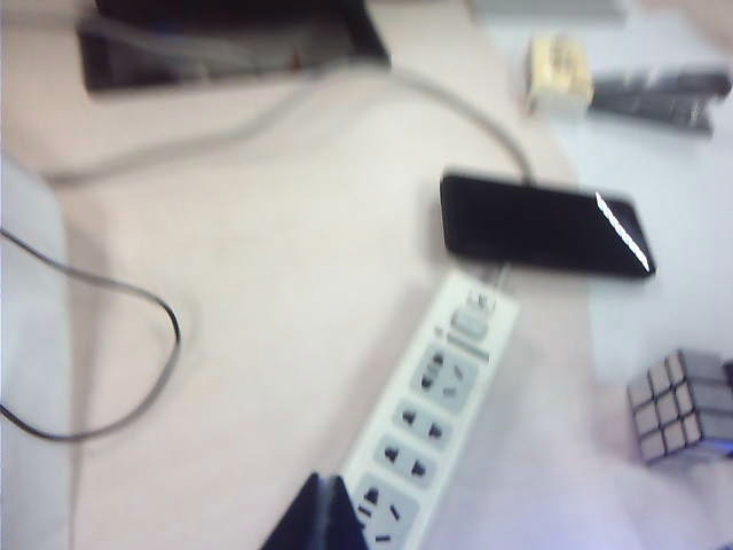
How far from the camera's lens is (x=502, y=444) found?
33.5 centimetres

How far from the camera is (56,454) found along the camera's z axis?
0.283 metres

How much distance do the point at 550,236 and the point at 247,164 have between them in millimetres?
242

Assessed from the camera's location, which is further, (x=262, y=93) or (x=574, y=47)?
(x=574, y=47)

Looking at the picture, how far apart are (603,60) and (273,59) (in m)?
0.338

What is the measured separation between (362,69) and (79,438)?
1.226 feet

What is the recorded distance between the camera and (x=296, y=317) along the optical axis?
1.162 feet

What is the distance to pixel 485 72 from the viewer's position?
0.507m

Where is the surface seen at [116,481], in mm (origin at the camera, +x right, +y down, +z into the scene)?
(-145, 114, 291)

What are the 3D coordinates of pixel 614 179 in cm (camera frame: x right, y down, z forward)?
(21.1, -8.6, 46.3)

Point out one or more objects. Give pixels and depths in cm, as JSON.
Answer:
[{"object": "power strip", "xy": [430, 425], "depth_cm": 29.8}, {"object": "button", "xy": [465, 329], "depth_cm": 33.0}]

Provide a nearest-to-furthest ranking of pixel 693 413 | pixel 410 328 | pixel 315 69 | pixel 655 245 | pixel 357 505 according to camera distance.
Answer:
pixel 357 505 < pixel 693 413 < pixel 410 328 < pixel 655 245 < pixel 315 69

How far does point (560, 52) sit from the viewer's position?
0.492 m

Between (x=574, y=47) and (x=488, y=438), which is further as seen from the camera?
(x=574, y=47)

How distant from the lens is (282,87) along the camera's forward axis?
17.97 inches

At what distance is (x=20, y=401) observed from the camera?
28.3 centimetres

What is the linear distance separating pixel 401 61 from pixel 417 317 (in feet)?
0.882

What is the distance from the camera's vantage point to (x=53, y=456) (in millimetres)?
282
